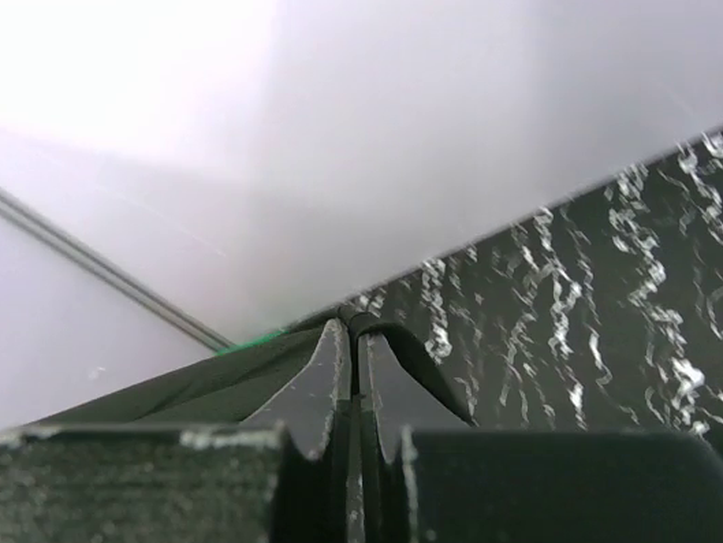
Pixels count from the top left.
- For this photo, is the surface at (468,246) or the surface at (530,25) closer to the camera?
A) the surface at (468,246)
B) the surface at (530,25)
- B)
- Distance from camera: which is greater, the surface at (112,278) or the surface at (622,405)?
A) the surface at (112,278)
B) the surface at (622,405)
- A)
- So how far away from us is the surface at (669,270) in this picture?
A) 46.5cm
B) 67.7cm
- B)
